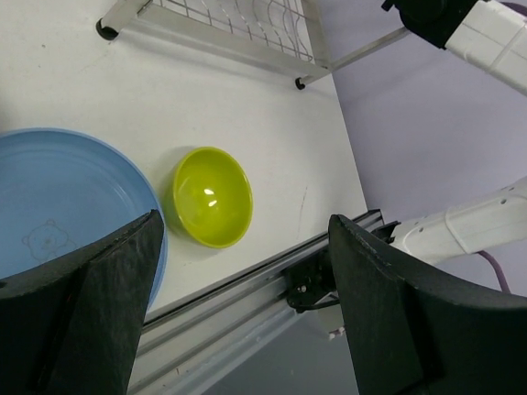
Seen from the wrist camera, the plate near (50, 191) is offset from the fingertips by eighteen centimetres to the left.
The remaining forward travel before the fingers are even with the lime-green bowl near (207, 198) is eighteen centimetres.
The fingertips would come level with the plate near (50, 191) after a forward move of eleven centimetres.
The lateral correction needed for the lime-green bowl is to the left.
